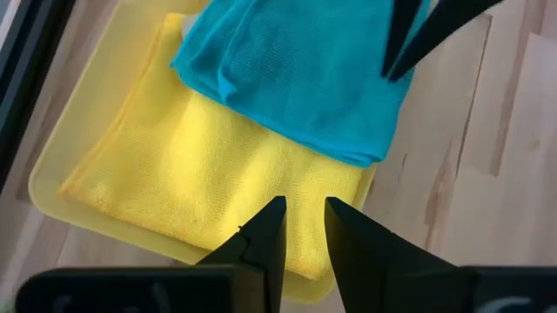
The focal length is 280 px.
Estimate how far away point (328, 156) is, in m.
0.191
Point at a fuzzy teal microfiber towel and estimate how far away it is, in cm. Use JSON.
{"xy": [299, 74], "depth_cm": 18.0}
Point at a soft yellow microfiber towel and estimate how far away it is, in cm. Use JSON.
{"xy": [209, 182], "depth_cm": 19.1}
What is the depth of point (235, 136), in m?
0.193
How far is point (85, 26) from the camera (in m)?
0.219
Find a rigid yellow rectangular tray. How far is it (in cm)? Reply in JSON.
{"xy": [53, 196], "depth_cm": 17.6}
